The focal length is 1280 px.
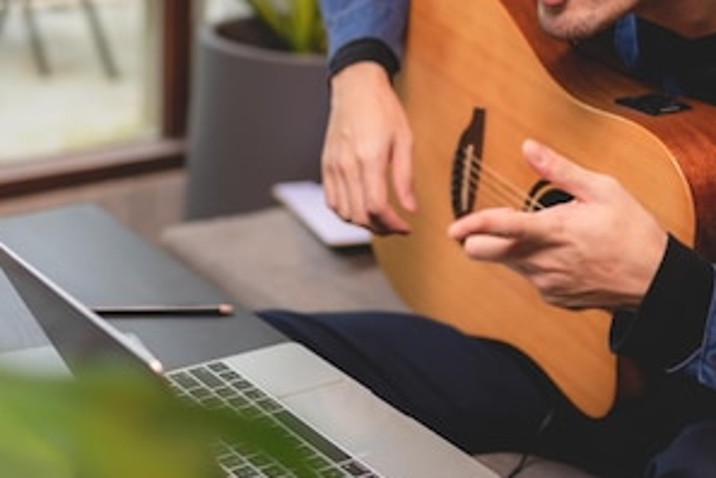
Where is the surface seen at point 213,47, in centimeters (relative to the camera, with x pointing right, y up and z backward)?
(-28, 37, -242)

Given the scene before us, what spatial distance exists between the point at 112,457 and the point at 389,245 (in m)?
1.60

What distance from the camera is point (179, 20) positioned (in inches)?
111

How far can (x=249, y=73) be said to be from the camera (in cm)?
238

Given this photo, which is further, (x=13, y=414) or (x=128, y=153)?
(x=128, y=153)

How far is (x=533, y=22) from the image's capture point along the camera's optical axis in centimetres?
156

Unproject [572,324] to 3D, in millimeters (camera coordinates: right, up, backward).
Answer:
(237, -94, -1442)

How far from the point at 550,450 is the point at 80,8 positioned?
172 cm

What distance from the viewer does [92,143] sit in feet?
9.44

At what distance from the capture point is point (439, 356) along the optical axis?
59.2 inches

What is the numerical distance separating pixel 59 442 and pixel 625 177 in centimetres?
113

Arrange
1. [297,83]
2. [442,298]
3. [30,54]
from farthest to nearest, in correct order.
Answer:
[30,54] → [297,83] → [442,298]

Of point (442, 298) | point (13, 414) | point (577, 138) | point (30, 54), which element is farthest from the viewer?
point (30, 54)

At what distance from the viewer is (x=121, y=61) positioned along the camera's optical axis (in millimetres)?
2886

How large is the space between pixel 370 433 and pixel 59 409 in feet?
2.92

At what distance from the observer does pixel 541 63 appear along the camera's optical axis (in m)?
1.50

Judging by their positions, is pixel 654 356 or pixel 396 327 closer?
pixel 654 356

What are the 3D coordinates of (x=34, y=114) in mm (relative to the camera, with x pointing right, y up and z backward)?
(-723, 277, -2832)

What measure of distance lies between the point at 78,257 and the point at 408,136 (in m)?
0.42

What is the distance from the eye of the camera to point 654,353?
1.13m

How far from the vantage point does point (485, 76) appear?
161cm

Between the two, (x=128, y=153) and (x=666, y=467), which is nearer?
(x=666, y=467)

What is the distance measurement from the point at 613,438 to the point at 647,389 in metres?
0.08
